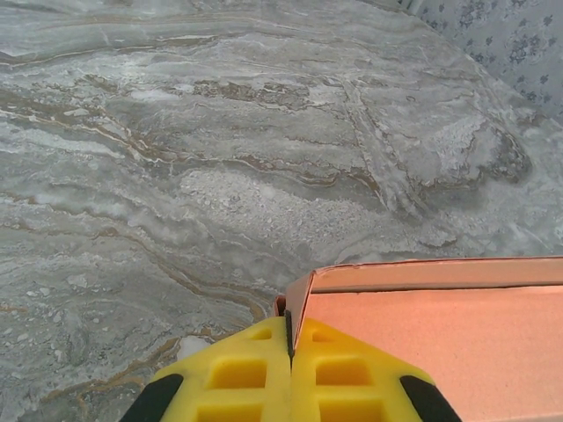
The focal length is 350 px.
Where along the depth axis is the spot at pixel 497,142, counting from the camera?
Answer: Maybe 0.412 m.
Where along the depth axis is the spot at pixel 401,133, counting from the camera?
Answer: Maybe 0.367 m.
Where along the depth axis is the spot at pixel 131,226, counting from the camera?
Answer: Maybe 0.217 m.
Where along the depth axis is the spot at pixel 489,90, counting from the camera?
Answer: Maybe 0.503 m.
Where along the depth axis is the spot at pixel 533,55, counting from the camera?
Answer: Maybe 0.553 m.
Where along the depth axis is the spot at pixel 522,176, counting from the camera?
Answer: Maybe 0.381 m.
